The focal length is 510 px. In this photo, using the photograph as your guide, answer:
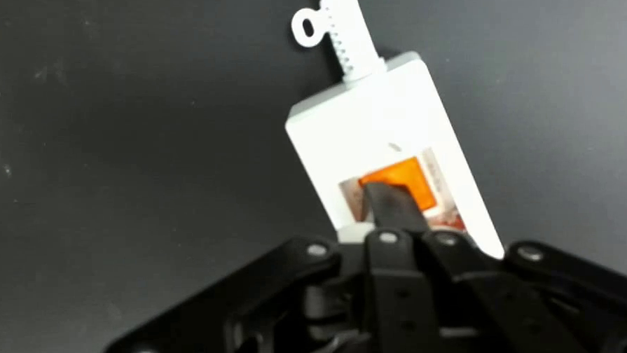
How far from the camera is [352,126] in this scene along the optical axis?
0.587 ft

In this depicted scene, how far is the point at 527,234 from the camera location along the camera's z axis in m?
0.215

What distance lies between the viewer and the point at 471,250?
126 millimetres

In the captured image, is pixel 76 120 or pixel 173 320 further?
pixel 76 120

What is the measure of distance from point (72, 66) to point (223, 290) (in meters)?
0.146

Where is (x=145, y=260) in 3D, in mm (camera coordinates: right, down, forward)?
(-76, 38, 231)

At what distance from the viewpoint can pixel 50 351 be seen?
0.819 ft

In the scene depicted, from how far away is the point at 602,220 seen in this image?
0.211m

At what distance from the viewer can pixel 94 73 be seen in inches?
8.14

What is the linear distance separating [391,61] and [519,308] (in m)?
0.117

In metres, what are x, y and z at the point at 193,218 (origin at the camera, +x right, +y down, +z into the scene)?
(-0.052, 0.018, 0.223)

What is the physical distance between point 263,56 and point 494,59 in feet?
0.289

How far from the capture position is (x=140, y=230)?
22.6 cm

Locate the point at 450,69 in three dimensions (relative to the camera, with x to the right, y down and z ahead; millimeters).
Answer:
(52, -41, 197)

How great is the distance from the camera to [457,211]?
183mm

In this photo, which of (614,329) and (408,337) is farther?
(614,329)

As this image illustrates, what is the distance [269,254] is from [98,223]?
0.452 ft

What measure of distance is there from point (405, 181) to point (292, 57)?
2.58 inches

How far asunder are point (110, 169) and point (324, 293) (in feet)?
0.447

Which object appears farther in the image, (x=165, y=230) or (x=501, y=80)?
(x=165, y=230)

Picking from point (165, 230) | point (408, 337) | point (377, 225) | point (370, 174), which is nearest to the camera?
point (408, 337)

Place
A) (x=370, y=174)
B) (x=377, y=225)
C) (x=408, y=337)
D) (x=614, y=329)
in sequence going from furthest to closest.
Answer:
(x=370, y=174)
(x=377, y=225)
(x=614, y=329)
(x=408, y=337)

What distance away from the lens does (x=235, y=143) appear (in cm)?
21.1
